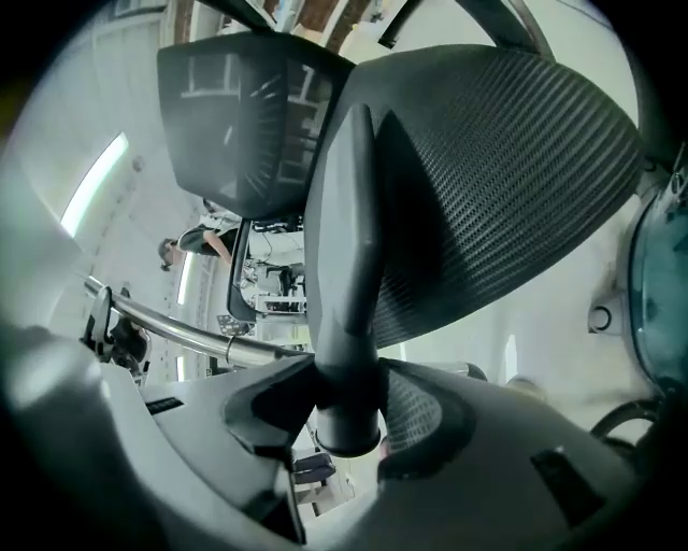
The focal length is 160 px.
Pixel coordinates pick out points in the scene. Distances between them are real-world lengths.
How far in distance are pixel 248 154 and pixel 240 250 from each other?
0.27 m

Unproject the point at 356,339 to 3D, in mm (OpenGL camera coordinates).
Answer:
(6, -37, -97)

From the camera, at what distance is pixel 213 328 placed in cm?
425.6

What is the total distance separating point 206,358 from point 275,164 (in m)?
6.11

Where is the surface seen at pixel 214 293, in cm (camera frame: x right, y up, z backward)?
(-437.6, -43.9, -448.9)

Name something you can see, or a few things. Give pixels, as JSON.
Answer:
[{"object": "black nozzle", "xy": [350, 248]}]

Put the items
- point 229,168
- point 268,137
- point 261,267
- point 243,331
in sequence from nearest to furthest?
point 268,137
point 229,168
point 243,331
point 261,267

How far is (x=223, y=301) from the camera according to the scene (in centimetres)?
456.4

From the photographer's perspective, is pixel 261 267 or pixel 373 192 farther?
pixel 261 267

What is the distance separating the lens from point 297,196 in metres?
0.46

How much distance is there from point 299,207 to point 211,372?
6.14 meters

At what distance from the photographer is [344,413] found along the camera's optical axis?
0.10 meters

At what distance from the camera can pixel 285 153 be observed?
1.099 feet

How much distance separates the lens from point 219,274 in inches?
183.97

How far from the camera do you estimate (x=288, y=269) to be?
2325 millimetres

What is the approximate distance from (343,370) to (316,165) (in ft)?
1.61

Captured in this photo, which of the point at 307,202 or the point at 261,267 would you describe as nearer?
the point at 307,202

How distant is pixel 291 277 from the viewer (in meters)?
2.53
